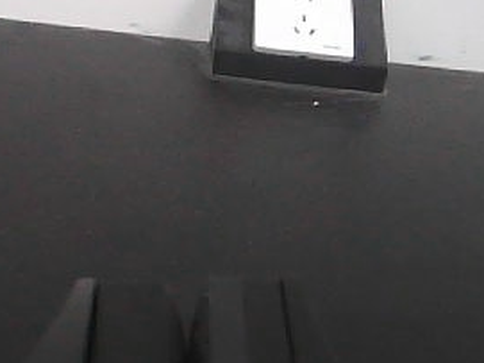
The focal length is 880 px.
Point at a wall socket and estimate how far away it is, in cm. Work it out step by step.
Location: (302, 16)
Edge pixels: (254, 12), (352, 21)
Apparent size = sqrt((352 - 254)^2 + (21 - 12)^2) = 98 px
Physical size ≈ 8.5 cm
Distance = focal length * physical size / apparent size = 880 * 8.5 / 98 = 76.3 cm
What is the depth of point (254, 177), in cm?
56.6
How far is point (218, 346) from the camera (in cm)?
9.9
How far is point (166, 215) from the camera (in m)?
0.51
